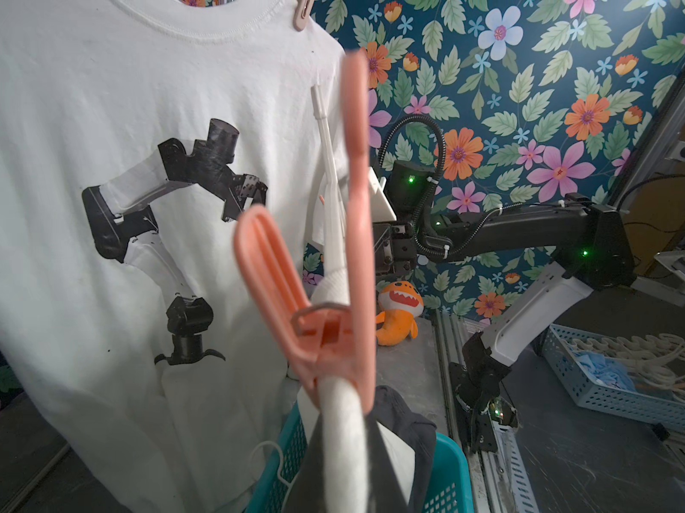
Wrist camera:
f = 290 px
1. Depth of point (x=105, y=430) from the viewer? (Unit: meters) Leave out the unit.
0.335
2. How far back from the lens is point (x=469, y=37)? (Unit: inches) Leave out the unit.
24.8
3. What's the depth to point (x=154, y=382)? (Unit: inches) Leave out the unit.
14.2
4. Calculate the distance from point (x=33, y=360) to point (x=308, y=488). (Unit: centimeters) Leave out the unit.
37.4
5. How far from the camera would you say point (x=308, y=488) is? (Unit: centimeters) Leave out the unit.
6.0
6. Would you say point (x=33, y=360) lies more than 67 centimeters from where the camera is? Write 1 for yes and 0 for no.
0
